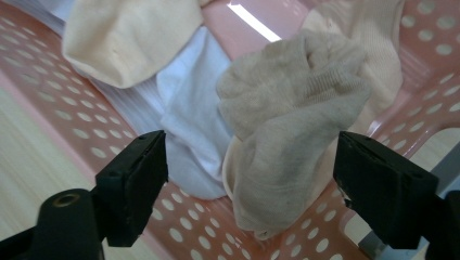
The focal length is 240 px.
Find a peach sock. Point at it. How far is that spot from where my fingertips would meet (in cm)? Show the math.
Where the fingertips would meet: at (248, 143), depth ~ 11.2 cm
Peach sock: at (128, 35), depth ~ 17.6 cm
Ahead = object depth - fingertip depth = 17.6 - 11.2 = 6.4 cm
Right of the fingertips ~ -8.5 cm
Down from the fingertips ~ -7.8 cm
Total distance = sqrt(ahead**2 + right**2 + down**2) = sqrt(6.4**2 + (-8.5)**2 + (-7.8)**2) = 13.2 cm
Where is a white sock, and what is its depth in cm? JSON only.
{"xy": [187, 102], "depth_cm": 15.9}
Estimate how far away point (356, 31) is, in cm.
16.9
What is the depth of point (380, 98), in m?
0.169
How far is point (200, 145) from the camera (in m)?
0.160
